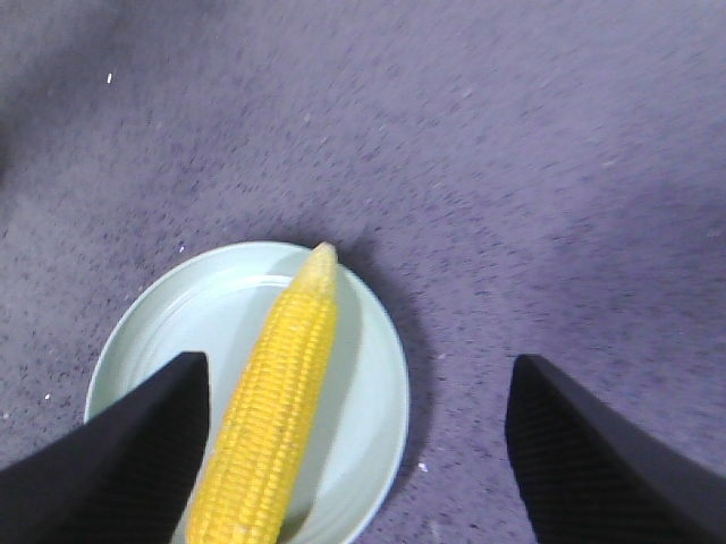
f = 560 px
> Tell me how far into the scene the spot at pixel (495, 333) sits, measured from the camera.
34.4 cm
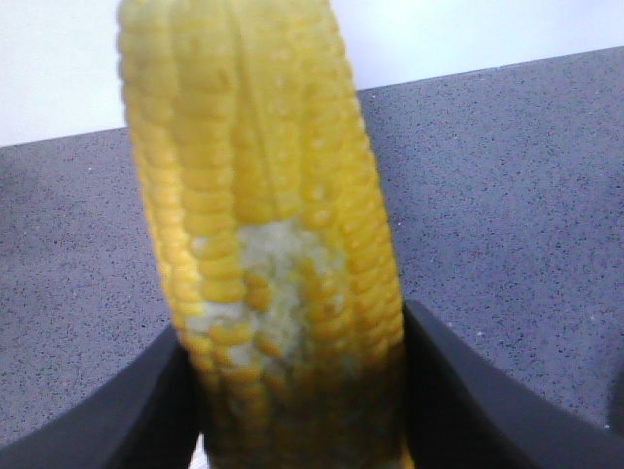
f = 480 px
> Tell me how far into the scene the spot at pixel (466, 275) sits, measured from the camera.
42.4 cm
